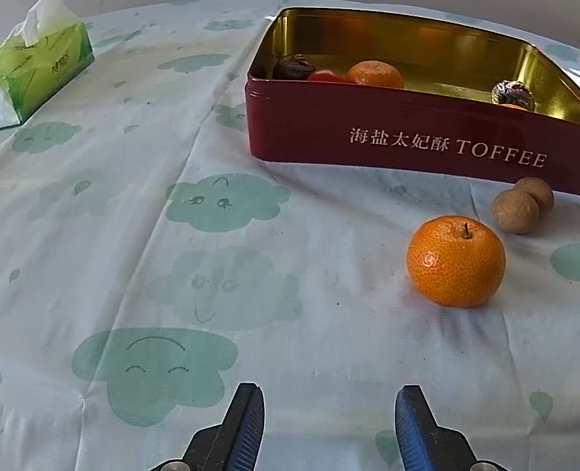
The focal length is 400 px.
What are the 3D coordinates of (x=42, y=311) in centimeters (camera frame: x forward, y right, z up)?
(16.6, -12.0, -3.2)

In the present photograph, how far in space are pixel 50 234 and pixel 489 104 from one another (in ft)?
0.830

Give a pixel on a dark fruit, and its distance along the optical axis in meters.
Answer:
(294, 68), 0.288 meters

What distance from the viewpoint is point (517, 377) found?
13.8cm

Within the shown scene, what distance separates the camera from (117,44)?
43.2 centimetres

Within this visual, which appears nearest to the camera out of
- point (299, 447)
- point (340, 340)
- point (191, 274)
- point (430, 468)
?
point (430, 468)

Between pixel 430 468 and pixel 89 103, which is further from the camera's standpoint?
pixel 89 103

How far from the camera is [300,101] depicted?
0.209m

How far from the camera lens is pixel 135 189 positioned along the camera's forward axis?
0.224 m

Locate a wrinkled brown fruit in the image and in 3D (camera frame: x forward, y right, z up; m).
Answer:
(512,94), at (0.272, 0.172, 0.118)

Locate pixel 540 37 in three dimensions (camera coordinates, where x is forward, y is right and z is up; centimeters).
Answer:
(47.7, 36.7, 32.0)

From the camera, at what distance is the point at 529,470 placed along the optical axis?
4.33 inches

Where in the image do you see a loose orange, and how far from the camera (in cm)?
[455, 261], 14.6 cm

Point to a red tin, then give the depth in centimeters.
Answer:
(424, 151), 22.0 centimeters

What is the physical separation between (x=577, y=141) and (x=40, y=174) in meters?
0.350

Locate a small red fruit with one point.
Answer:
(326, 76)

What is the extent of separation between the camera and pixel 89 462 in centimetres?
11.9

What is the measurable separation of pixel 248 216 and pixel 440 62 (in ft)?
0.873

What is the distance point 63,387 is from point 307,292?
0.113 meters

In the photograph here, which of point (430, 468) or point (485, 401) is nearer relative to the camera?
point (430, 468)

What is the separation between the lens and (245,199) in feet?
0.696

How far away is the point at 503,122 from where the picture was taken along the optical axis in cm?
19.7
